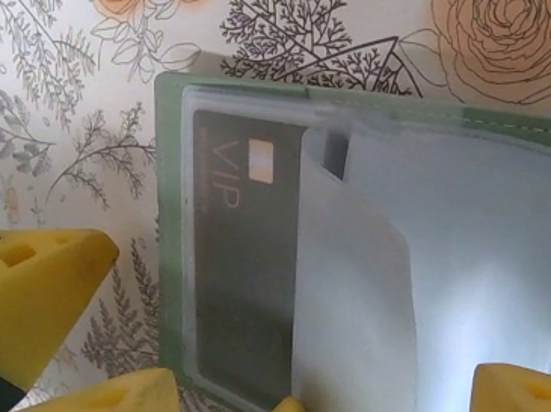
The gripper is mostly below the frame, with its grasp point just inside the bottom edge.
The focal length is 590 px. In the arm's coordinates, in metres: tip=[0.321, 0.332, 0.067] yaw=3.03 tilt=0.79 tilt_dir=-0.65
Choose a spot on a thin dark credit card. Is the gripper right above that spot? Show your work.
Thin dark credit card: pixel (245, 157)
Going straight down, the gripper lands at: (433, 336)
Offset right in the picture ≈ -0.060 m
Offset up in the picture ≈ 0.035 m
Picture right, in the arm's axes = (cos(yaw), sin(yaw)) = (cos(3.03), sin(3.03)) = (-0.994, 0.111)
Picture up, in the arm's axes = (-sin(yaw), cos(yaw)) = (-0.111, -0.994)
Move = offset right × picture right + offset up × picture up = -0.060 × (-0.994, 0.111) + 0.035 × (-0.111, -0.994) = (0.056, -0.041) m
New position = tip + move = (0.321, 0.332) + (0.056, -0.041) = (0.377, 0.291) m
Length of the move = √(0.056² + (-0.041)²) = 0.069 m
Lined up (within 0.02 m)? 0.069 ≥ 0.02, so no
